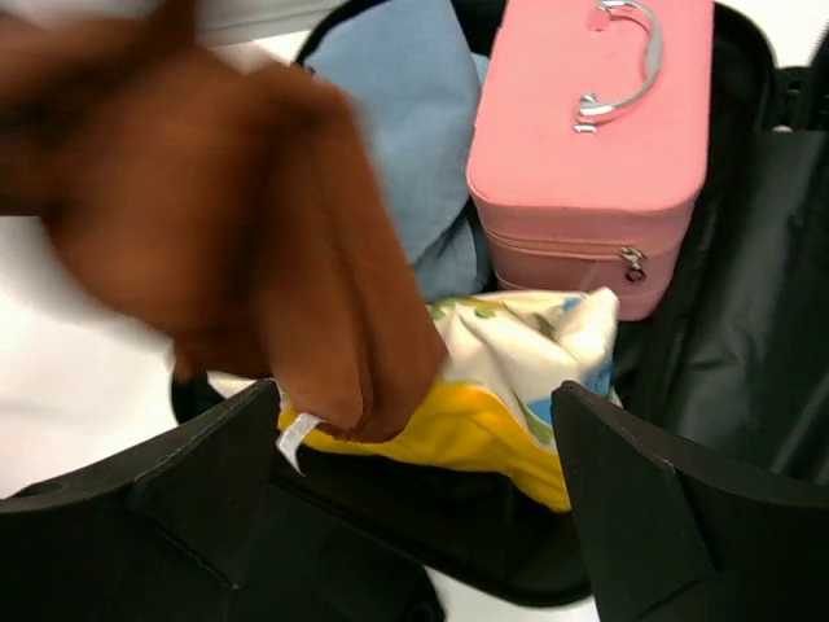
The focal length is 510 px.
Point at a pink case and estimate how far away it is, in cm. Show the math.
Location: (586, 184)
Opposite edges: (471, 150), (707, 161)
Apparent size = √((707 - 471)² + (161 - 150)²) = 236 px
Real size ≈ 12.1 cm
Depth = focal length × real size / apparent size = 510 × 12.1 / 236 = 26.1 cm
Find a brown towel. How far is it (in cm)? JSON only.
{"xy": [205, 195], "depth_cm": 15.3}
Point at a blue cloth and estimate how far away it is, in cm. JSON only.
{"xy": [402, 58], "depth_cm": 36.7}
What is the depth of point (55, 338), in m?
0.634
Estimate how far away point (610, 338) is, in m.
0.246
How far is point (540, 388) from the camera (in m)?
0.249
